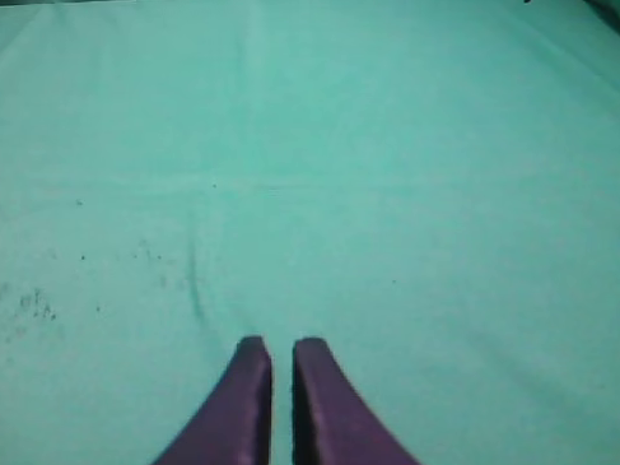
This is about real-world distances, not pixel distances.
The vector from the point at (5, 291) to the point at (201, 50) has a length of 30.2 centimeters.
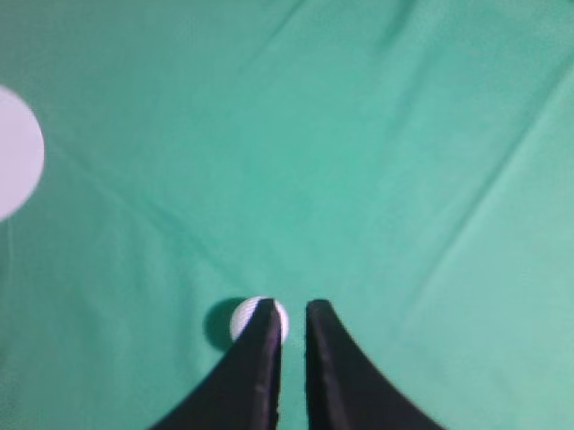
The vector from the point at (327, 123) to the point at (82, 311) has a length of 24.5 centimeters.
